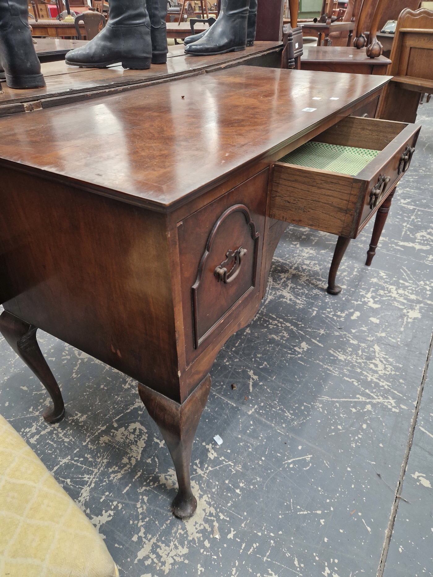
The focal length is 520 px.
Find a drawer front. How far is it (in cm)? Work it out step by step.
Position in the image: (220, 260)
Endpoints: (187, 363), (260, 172)
Span in pixels = sqrt((260 - 187)^2 + (363 - 172)^2) = 204 px
Physical span: about 43.5 cm
Depth = focal length * physical span / span in pixels = 520 * 43.5 / 204 = 110.9 cm
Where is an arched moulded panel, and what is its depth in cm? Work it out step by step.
Position in the image: (224, 270)
Endpoints: (197, 347), (246, 206)
Span in pixels = sqrt((246 - 197)^2 + (347 - 206)^2) = 149 px
Physical span: about 32.5 cm
Depth = focal length * physical span / span in pixels = 520 * 32.5 / 149 = 113.4 cm
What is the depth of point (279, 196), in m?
1.258
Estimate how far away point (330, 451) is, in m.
1.503
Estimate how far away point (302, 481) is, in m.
1.424
